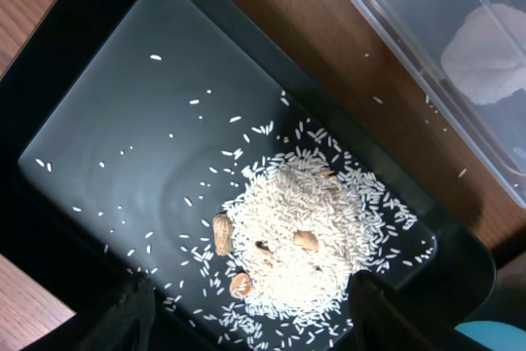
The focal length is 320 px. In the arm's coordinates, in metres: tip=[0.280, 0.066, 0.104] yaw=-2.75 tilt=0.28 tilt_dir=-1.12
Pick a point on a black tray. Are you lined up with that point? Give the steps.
Black tray: at (113, 118)
Going straight down, the gripper lands at: (250, 199)
Gap right in the picture ≈ -0.087 m
Gap up in the picture ≈ 0.050 m
Picture right, in the arm's axes = (cos(yaw), sin(yaw)) = (cos(-2.75), sin(-2.75)) = (-0.924, -0.382)
Picture up, in the arm's axes = (-sin(yaw), cos(yaw)) = (0.382, -0.924)
Move = gap right × picture right + gap up × picture up = -0.087 × (-0.924, -0.382) + 0.050 × (0.382, -0.924) = (0.099, -0.013) m
Goal = tip + move = (0.280, 0.066) + (0.099, -0.013) = (0.379, 0.053) m
Distance to move = √(0.099² + (-0.013)²) = 0.100 m
Lined up (within 0.02 m)? 0.100 ≥ 0.02, so no
